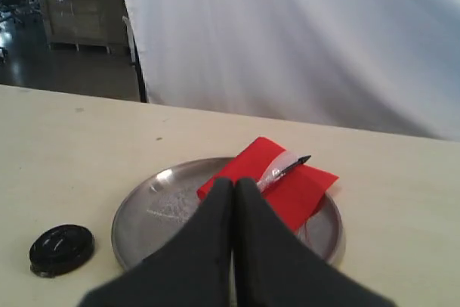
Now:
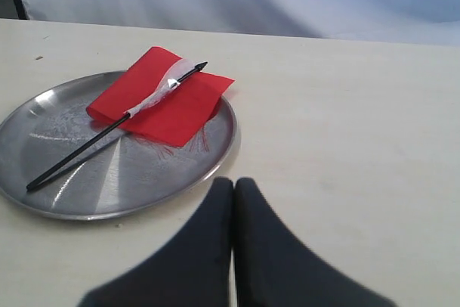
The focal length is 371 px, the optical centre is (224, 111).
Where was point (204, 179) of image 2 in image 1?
hidden
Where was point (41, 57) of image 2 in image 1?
[161, 138]
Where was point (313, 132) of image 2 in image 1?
[428, 245]
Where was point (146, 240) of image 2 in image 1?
out of view
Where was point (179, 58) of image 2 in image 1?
[283, 150]
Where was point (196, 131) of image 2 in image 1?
[299, 226]
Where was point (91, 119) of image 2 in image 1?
[199, 200]
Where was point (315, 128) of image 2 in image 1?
[430, 240]
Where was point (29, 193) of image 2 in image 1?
hidden
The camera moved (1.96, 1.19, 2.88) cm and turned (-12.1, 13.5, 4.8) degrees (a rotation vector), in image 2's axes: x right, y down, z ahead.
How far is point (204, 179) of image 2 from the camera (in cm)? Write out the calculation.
Same point in image 1: hidden, so can't triangulate
Depth by eye ≈ 35.5 cm
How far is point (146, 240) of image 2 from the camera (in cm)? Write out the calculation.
Same point in image 1: out of view, so can't triangulate
Depth by eye ≈ 31.2 cm
